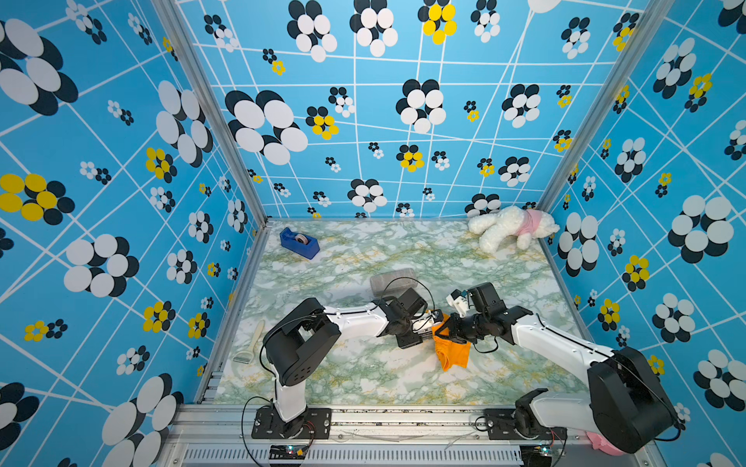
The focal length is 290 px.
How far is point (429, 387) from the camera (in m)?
0.81
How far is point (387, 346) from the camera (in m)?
0.89
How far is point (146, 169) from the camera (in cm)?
67.7
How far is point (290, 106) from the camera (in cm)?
90.1
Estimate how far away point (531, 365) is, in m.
0.85
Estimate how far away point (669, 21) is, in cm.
68.6
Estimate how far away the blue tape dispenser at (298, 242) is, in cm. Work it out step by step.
Real size ≈ 16.5 cm
Opposite edges: (279, 232), (318, 251)
Size in the image = √((318 − 279)² + (251 − 232)²) = 43 px
Depth = focal length × real size / size in the image = 290 × 16.5 / 43 = 111.3 cm
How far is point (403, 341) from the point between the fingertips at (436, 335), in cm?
10.6
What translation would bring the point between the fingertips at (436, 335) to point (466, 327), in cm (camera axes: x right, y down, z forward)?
6.2, -4.8, -9.0
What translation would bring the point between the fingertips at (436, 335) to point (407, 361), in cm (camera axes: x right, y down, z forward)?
-8.2, 8.5, 1.7
